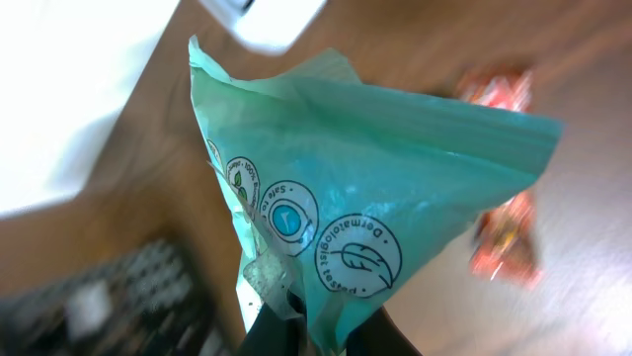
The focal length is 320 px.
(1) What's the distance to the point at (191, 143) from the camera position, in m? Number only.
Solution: 0.492
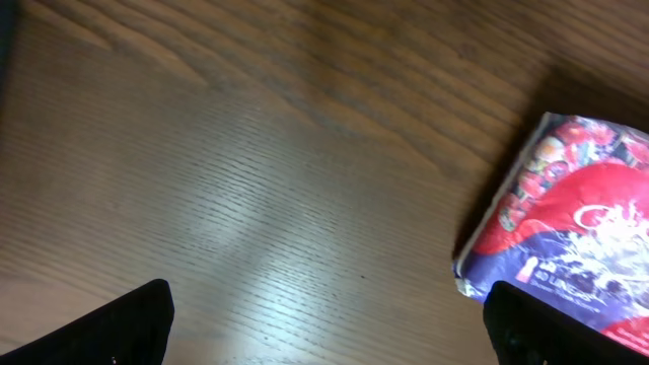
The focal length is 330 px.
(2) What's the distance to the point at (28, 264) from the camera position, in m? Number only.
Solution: 0.233
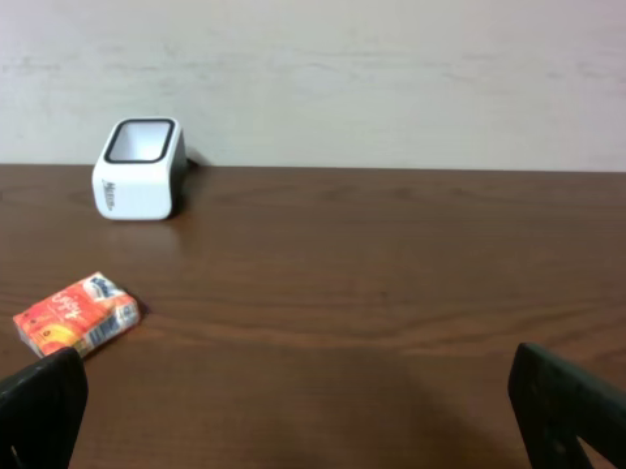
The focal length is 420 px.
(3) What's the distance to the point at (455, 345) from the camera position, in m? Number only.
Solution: 0.323
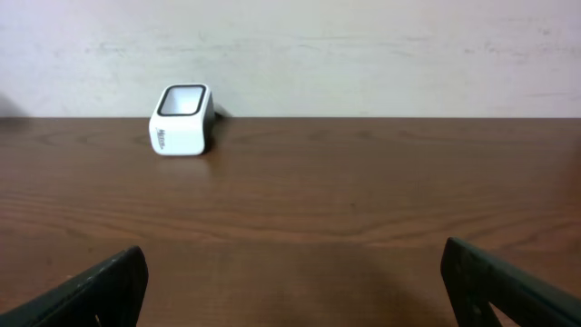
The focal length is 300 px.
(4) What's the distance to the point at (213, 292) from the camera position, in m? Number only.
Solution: 0.273
